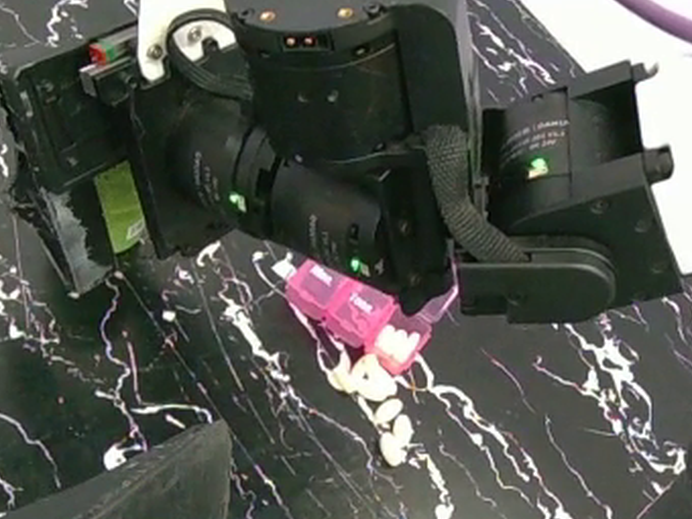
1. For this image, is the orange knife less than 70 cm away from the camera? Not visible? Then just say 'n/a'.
n/a
2. Guess how far point (x=290, y=226) is from the lens. Report lengths in cm. Reply in plain English.
The camera is 29.1 cm from point (x=290, y=226).
3. Can you see the magenta pill box?
yep
